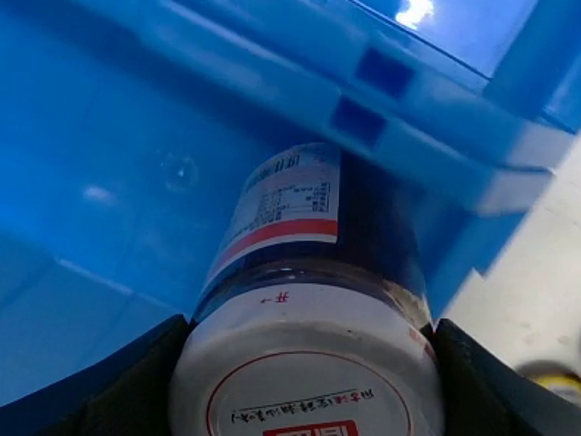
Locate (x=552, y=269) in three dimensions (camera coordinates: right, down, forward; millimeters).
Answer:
(114, 22, 241)

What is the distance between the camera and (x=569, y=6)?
180 millimetres

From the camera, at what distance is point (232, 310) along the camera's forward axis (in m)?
0.115

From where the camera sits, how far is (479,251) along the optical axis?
0.182 metres

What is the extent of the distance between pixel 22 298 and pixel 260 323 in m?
0.157

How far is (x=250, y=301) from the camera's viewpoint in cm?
11.4

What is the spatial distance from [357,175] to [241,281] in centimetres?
5.1

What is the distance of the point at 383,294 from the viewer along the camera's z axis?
11.7 centimetres

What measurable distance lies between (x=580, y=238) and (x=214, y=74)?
0.184 m

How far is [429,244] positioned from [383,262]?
0.244ft

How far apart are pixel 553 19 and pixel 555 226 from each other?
0.287 feet

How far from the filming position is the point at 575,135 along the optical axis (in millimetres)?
165

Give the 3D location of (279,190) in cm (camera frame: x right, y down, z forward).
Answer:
(-0.3, -0.7, 15.4)

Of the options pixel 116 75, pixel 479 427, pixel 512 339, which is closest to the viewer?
pixel 479 427

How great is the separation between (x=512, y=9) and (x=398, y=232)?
0.375 ft

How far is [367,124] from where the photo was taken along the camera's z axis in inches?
4.73

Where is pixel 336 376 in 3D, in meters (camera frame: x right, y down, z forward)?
(0.009, 0.031, 0.110)

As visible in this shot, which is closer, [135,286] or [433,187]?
[433,187]

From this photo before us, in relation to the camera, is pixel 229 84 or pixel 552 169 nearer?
pixel 229 84

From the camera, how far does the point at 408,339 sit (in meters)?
0.110

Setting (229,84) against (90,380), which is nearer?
(90,380)

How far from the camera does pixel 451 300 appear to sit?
0.192 m

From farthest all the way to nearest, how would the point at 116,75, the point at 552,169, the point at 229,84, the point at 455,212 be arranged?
the point at 116,75, the point at 455,212, the point at 552,169, the point at 229,84
